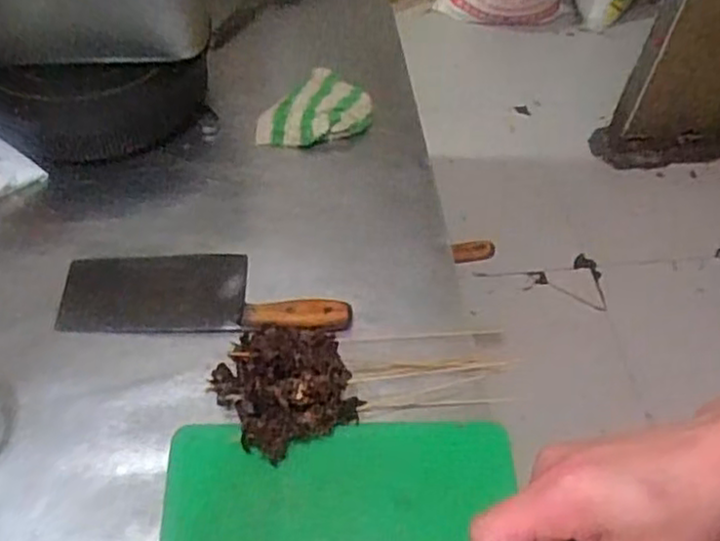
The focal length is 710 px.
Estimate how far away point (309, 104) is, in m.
0.915
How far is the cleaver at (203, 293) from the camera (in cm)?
78.8
